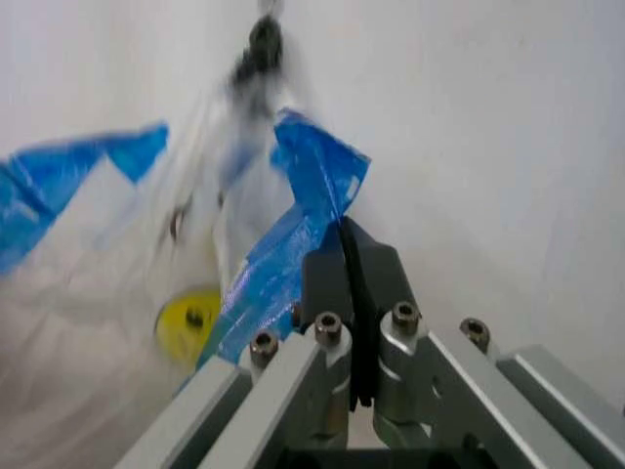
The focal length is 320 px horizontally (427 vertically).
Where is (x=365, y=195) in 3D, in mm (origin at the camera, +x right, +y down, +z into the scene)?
(84, -46, 470)

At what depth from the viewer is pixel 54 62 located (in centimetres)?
57.9

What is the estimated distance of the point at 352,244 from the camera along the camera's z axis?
0.400 ft

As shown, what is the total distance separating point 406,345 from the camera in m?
0.09

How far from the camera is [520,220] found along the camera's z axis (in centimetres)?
42.1

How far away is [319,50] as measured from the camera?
44.3cm

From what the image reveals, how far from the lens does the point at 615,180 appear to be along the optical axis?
0.38m

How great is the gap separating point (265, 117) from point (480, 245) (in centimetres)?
33.2

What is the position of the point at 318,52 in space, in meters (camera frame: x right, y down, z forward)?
(0.013, -0.195, 0.444)

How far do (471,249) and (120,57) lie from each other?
23.97 inches

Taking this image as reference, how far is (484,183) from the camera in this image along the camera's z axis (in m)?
0.42

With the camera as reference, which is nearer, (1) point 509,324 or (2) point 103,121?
(1) point 509,324

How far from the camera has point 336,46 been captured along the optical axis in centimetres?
43.7

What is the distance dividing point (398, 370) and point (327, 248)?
0.05 metres

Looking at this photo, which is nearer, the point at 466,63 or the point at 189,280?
the point at 466,63

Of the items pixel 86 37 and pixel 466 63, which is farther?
pixel 86 37

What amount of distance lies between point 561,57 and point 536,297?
233 millimetres

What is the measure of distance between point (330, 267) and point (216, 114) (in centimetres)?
41.2

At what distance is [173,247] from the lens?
523 mm

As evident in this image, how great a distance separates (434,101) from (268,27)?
0.775 ft

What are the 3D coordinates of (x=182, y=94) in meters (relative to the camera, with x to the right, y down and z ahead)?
(-0.208, -0.175, 0.517)
